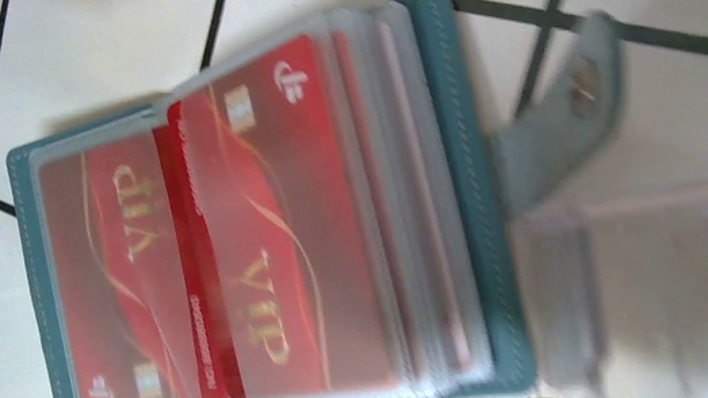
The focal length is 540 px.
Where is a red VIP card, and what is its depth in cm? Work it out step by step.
Pixel: (271, 188)
Opposite edges: (242, 68), (319, 392)
Size in pixels = √((319 − 242)² + (392 − 68)²) = 333 px
Physical size ≈ 8.6 cm
Depth = focal length × physical size / size in pixels = 540 × 8.6 / 333 = 13.9 cm
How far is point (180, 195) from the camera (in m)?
0.154
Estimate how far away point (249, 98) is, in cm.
13.8
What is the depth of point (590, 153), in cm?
12.5
